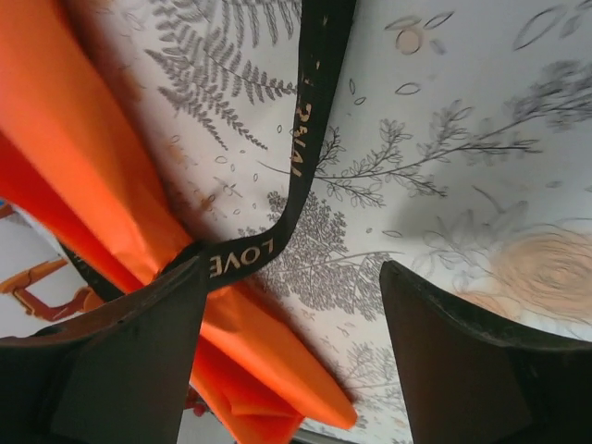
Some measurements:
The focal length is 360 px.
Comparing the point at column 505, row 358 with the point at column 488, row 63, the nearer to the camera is the point at column 505, row 358.
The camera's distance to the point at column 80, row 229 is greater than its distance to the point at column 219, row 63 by 10cm.
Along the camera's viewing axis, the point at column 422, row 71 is 11cm out.
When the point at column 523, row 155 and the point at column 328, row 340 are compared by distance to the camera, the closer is the point at column 523, row 155.
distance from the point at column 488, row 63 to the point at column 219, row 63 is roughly 10cm
